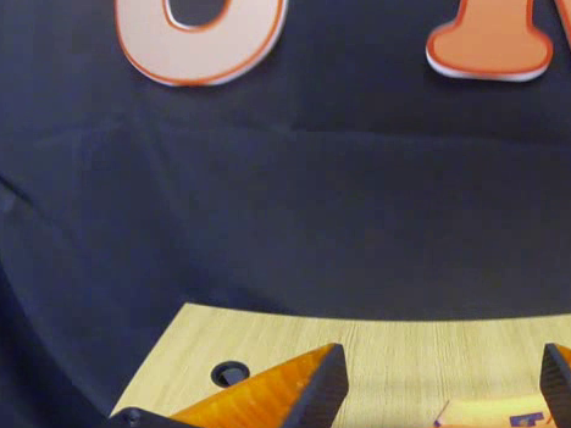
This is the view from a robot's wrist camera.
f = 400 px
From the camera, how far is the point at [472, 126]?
About 34.9 cm.

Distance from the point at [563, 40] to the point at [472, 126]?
About 13.8 cm.

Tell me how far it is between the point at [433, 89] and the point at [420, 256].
About 23.9 cm.

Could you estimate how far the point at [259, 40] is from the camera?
About 37.0 cm.

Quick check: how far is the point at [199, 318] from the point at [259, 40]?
About 53.1 cm.

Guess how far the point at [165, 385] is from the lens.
About 53.4 cm.

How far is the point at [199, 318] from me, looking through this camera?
About 68.6 cm.

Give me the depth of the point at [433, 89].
About 34.0 cm.

